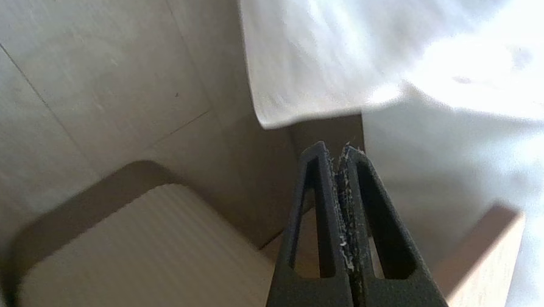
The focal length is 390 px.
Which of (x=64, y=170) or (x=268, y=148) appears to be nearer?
(x=64, y=170)

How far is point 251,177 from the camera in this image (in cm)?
78.7

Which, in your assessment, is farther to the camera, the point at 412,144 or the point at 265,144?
the point at 265,144

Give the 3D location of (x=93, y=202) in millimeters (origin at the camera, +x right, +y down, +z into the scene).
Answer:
(-246, 69, 570)

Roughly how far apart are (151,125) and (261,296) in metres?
0.341

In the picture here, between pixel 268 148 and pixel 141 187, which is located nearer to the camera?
pixel 141 187

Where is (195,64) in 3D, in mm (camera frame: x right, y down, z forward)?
(-115, -136, 626)

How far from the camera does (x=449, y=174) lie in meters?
0.302

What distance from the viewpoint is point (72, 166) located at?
1.904 ft

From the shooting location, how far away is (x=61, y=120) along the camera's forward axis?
1.813 ft

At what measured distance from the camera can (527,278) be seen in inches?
12.26

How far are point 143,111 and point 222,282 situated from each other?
12.19 inches

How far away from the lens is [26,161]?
1.783 ft

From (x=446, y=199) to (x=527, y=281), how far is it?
10.0 cm

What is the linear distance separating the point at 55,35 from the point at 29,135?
132 mm

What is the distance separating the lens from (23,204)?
0.560 meters

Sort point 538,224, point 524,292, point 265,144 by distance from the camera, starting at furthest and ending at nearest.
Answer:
point 265,144, point 524,292, point 538,224

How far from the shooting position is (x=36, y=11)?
493 mm

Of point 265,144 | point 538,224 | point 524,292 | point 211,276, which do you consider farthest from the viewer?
point 265,144

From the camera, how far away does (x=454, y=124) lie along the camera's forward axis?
27.2 centimetres

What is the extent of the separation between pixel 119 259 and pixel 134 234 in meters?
0.035

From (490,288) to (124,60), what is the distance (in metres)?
0.521

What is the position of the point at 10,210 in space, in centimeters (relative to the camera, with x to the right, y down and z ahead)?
(-34.7, 7.7, 55.4)
